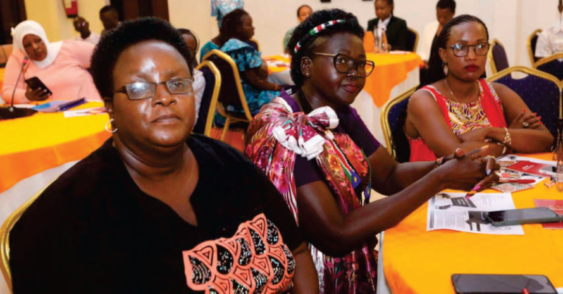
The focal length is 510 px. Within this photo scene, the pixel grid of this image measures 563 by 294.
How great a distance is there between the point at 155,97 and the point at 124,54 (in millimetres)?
127

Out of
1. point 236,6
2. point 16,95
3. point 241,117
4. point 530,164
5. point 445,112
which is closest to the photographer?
point 530,164

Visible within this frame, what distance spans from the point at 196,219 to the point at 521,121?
1.75m

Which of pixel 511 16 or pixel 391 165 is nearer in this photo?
pixel 391 165

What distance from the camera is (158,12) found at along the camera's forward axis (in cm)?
965

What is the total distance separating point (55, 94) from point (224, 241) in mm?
3309

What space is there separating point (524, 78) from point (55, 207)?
2.59m

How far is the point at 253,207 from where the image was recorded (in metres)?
1.33

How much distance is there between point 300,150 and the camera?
1.55 meters

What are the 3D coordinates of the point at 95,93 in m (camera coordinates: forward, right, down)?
(4.23, -1.55, -0.45)

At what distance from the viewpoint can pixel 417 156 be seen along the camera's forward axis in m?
2.45

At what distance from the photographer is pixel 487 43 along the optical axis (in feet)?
7.86

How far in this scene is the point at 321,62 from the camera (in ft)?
5.79

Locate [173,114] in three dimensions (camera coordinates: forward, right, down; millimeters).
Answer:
(1223, -259, -79)

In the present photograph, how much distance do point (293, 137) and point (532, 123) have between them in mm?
1353

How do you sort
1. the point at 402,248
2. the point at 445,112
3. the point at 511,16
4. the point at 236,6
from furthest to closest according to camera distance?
the point at 511,16
the point at 236,6
the point at 445,112
the point at 402,248

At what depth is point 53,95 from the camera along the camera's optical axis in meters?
3.99

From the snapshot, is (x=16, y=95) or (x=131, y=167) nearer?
(x=131, y=167)

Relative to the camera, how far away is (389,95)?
207 inches

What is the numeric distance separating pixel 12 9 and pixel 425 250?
30.5ft

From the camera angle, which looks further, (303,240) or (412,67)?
(412,67)

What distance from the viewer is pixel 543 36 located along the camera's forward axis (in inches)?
236

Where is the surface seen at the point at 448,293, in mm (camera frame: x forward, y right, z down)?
(1065, 350, 307)
